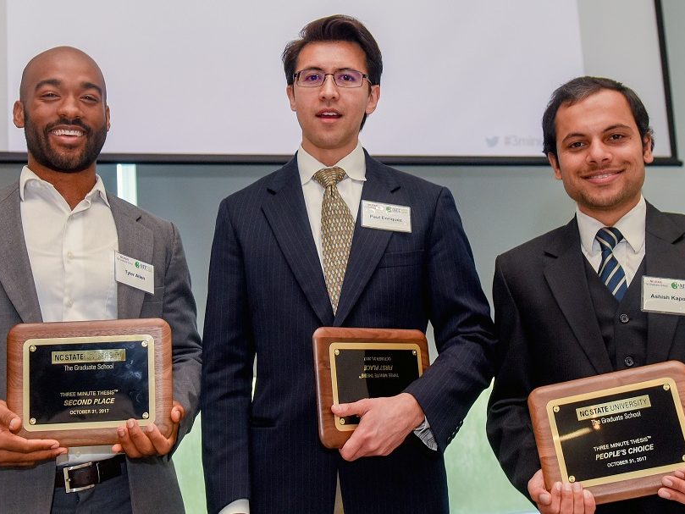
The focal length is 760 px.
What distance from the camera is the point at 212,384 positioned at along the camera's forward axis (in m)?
1.86

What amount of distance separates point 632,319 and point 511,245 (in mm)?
1731

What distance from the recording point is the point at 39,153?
2.15 metres

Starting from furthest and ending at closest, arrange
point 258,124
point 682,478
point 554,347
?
point 258,124, point 554,347, point 682,478

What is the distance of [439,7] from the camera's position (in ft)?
10.5

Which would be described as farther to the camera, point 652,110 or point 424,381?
point 652,110

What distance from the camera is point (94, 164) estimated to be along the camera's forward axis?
7.27 ft

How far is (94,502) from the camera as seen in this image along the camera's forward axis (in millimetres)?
1858

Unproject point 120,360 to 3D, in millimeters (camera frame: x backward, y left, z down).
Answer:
(-1755, 509, 237)

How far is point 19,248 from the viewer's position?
6.52ft

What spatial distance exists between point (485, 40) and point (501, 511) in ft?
6.84

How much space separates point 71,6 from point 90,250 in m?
1.30

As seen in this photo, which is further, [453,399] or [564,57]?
[564,57]

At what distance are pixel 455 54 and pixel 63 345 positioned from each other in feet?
6.91

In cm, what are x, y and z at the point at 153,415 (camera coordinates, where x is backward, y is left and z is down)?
(-175, 43, 36)

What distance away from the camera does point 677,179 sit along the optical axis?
12.0 ft

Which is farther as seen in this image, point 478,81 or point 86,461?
point 478,81

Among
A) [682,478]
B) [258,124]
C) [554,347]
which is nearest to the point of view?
[682,478]

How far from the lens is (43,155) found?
84.5 inches

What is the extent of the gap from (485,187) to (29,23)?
199 cm

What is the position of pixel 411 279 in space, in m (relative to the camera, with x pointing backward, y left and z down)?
(-1.90, -0.17, 0.05)

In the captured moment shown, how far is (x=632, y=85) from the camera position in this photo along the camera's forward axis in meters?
3.36

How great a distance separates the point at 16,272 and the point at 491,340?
1219 millimetres
